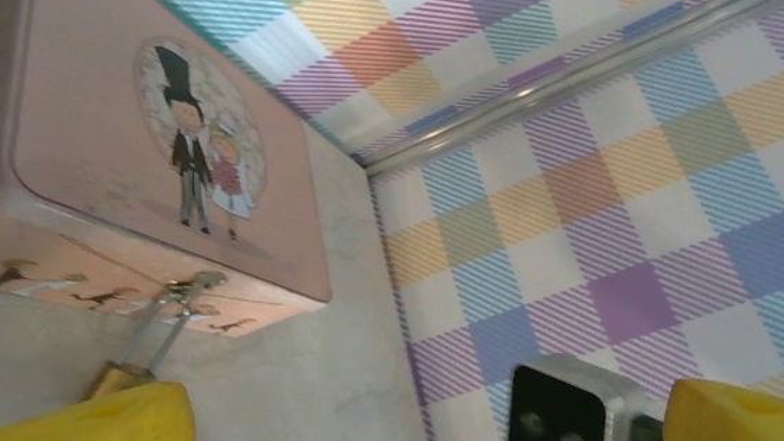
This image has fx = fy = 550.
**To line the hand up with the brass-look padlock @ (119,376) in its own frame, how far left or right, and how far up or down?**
left by 16.4 centimeters; down by 13.9 centimeters

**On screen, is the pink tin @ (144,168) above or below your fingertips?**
above

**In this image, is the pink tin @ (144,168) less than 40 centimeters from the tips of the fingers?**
yes

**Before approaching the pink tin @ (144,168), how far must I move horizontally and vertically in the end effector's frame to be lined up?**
left by 14.4 centimeters; down by 3.4 centimeters

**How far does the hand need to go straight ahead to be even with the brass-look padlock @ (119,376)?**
about 15.4 centimeters

